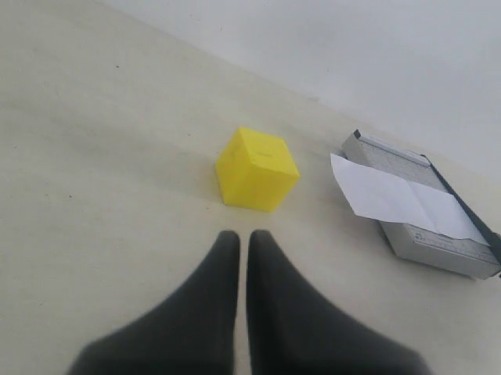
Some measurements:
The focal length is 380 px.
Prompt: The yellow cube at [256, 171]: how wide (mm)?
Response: Approximately 88 millimeters.

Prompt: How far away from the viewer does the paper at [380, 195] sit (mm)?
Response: Approximately 502 millimeters.

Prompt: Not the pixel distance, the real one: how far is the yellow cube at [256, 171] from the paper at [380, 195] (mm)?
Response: Approximately 218 millimeters.

